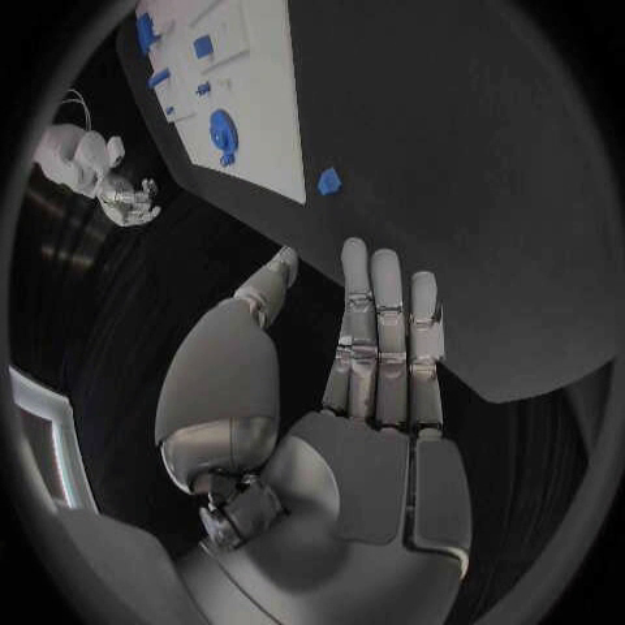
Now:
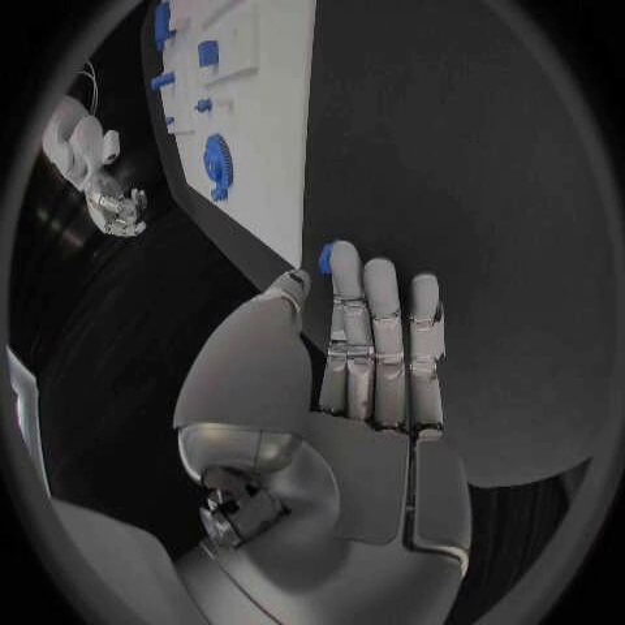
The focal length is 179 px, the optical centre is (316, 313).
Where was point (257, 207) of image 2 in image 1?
[263, 161]
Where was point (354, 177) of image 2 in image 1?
[337, 117]
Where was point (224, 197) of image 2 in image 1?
[232, 161]
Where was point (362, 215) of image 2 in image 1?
[347, 144]
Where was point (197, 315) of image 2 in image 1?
[216, 285]
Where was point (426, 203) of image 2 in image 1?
[392, 122]
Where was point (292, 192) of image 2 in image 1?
[291, 140]
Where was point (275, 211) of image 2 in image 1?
[279, 160]
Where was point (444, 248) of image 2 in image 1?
[413, 153]
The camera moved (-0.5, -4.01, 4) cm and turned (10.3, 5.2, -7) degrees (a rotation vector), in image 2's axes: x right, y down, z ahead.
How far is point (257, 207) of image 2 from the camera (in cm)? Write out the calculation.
In image 1: (263, 161)
Lens distortion: too large to triangulate
Estimated depth ≈ 20.4 cm
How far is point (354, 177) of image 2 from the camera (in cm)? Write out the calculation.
In image 1: (337, 117)
Lens distortion: too large to triangulate
Estimated depth ≈ 11.6 cm
